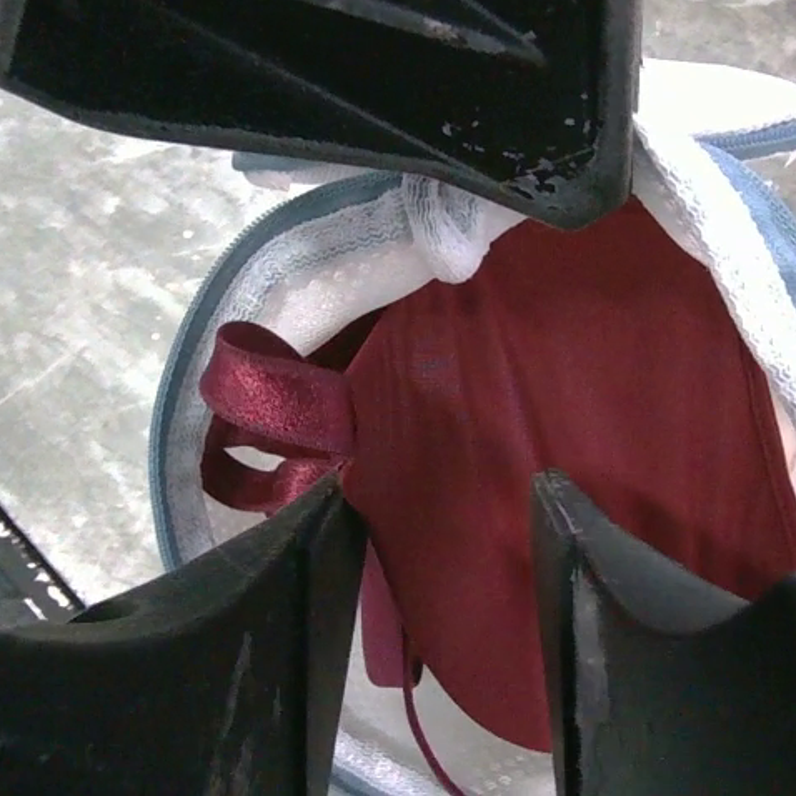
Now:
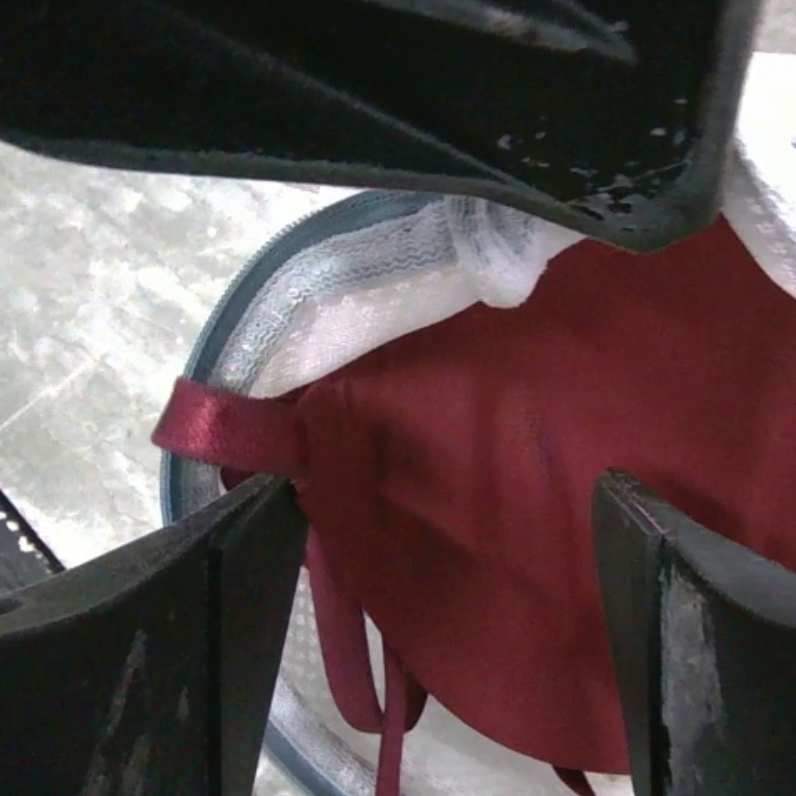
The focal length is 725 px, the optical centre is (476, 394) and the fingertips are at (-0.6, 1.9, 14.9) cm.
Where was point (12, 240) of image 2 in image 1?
out of view
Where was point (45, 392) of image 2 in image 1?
[24, 384]
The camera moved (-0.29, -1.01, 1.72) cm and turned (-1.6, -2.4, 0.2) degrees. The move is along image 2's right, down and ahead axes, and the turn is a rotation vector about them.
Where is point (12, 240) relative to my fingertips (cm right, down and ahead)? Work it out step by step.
Same point in image 1: out of view, so can't triangulate
Depth by eye ≈ 27.5 cm
Right of the camera ≈ -17.8 cm
Down from the camera ≈ -5.9 cm
Offset = (right, down, depth) - fingertips = (-17.8, -5.9, 27.5) - (-0.6, 1.9, 14.9) = (-17.2, -7.8, 12.6) cm
Is that point where the fingertips would close? no
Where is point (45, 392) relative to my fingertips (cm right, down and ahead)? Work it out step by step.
Same point in image 1: (24, 384)
Lens distortion: small
With the camera's turn undone = (24, 384) rotated by (1.6, 2.4, -0.2) degrees = (65, 366)
Disparity in y = 366 - 392 = -26 px
Pixels from centre = 366 - 394 = -28 px
Depth = (focal length × move down - pixels from centre × move ahead) / disparity = (725 × (-1.01) - (-28) × 1.72) / (-26) = (-732.25 - (-48.16)) / (-26) = -684.09 / (-26) = 26.3 cm
Right of the camera ≈ -15.8 cm
Down from the camera ≈ -0.1 cm
Offset = (right, down, depth) - fingertips = (-15.8, -0.1, 26.3) - (-0.6, 1.9, 14.9) = (-15.2, -2.0, 11.4) cm
Is that point where the fingertips would close? no
